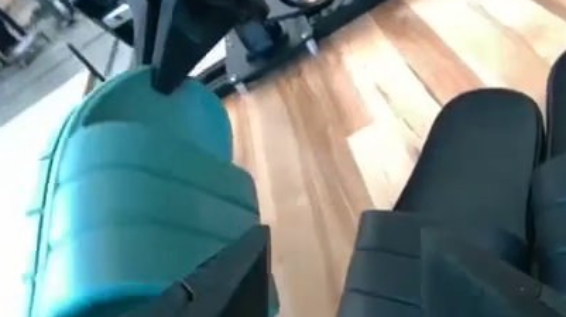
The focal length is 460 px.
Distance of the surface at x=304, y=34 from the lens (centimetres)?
57.7
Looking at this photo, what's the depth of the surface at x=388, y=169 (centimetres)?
38.5
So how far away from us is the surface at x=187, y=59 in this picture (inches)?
8.9
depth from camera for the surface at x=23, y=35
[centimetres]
446.8
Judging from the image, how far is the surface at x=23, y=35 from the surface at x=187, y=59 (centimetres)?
499.7
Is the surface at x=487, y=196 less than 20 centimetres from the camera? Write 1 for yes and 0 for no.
0
